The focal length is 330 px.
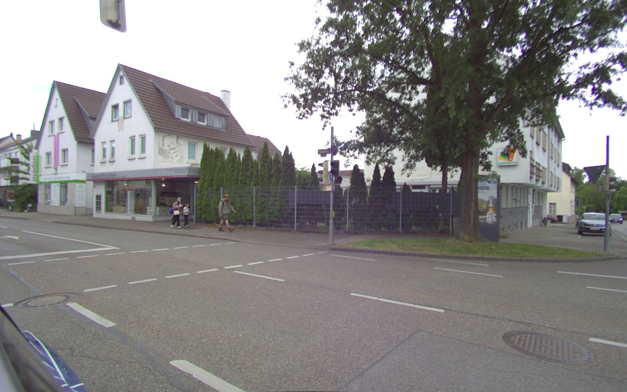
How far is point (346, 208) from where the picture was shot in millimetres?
15598

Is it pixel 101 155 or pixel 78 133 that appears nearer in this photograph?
pixel 101 155

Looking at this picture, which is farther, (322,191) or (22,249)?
(322,191)

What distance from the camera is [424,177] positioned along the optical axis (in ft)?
77.5

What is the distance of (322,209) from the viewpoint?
15.9 m

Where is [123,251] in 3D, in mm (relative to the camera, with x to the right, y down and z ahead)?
(-5822, 1725, 10235)

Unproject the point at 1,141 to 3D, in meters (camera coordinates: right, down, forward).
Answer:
(-54.39, -9.22, 57.76)

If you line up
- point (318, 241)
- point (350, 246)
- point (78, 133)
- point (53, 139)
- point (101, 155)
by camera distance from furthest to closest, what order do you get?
point (53, 139)
point (78, 133)
point (101, 155)
point (318, 241)
point (350, 246)

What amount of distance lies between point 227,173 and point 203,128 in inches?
389

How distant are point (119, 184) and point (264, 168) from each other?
17.0 metres

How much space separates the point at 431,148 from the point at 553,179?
3129 cm

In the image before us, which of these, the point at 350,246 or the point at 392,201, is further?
the point at 392,201

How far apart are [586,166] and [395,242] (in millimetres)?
8604

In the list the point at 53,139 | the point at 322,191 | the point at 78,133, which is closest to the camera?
the point at 322,191

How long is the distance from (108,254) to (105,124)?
20866 mm

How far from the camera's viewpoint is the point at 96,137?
27179mm

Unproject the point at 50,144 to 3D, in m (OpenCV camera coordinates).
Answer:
(-26.19, -4.95, 33.07)

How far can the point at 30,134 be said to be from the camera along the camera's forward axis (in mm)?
53815

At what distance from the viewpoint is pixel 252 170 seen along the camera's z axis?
17.3m

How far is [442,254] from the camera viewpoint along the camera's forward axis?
953 centimetres

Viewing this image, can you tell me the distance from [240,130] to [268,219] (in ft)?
52.9

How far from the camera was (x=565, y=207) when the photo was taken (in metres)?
49.4

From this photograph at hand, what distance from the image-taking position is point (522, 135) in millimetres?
14228
